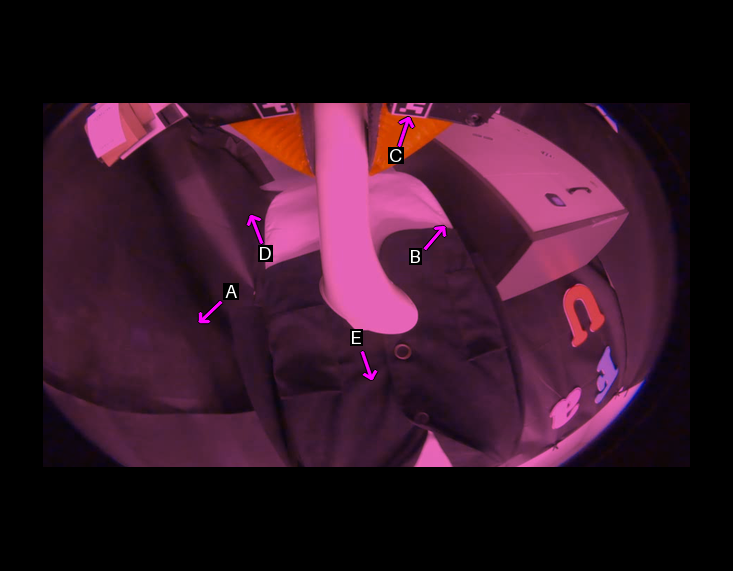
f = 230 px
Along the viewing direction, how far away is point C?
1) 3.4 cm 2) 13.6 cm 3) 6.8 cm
3
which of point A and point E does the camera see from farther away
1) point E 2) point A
2
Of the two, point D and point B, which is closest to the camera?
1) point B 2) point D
1
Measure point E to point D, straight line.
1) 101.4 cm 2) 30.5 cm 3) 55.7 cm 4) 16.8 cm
1
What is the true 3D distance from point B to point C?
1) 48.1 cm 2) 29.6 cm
2
